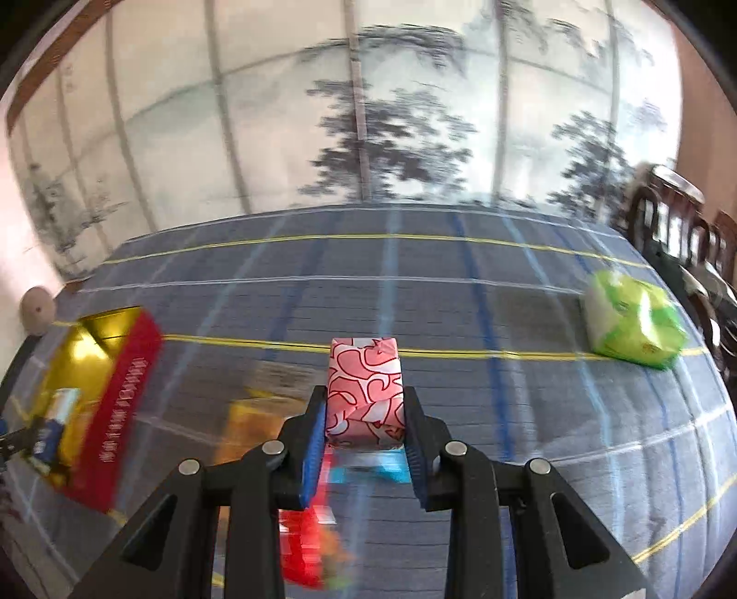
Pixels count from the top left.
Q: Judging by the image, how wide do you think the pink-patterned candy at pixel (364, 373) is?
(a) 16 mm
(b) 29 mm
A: b
